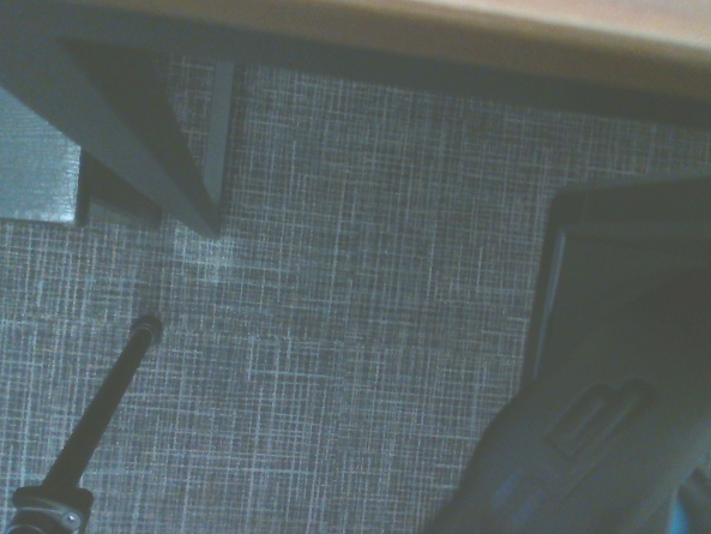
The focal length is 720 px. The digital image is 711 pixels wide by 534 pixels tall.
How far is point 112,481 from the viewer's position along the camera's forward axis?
0.810 metres

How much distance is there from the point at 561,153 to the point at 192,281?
462 mm

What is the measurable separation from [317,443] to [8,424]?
337mm

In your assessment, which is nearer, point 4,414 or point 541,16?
point 541,16

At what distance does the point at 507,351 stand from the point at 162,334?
0.403 meters

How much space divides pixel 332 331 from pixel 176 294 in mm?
182

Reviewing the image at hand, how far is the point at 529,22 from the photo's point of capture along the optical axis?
0.065 metres

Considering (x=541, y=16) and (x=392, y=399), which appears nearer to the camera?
(x=541, y=16)

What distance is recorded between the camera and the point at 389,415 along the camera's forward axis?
2.794 ft

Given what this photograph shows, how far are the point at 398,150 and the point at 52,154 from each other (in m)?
0.549

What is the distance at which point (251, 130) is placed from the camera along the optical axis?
0.832m

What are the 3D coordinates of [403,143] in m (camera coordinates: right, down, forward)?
(0.056, -0.145, 0.853)

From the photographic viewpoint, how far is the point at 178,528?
0.819 m

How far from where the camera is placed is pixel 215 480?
2.703ft

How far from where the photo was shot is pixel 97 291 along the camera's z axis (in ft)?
2.653

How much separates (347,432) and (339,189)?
0.929 ft

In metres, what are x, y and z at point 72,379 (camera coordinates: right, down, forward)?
(-0.312, 0.124, 0.805)

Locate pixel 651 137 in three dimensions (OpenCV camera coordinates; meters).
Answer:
(0.359, -0.157, 0.892)

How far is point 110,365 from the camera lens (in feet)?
2.658

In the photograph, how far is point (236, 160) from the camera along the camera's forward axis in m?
0.829
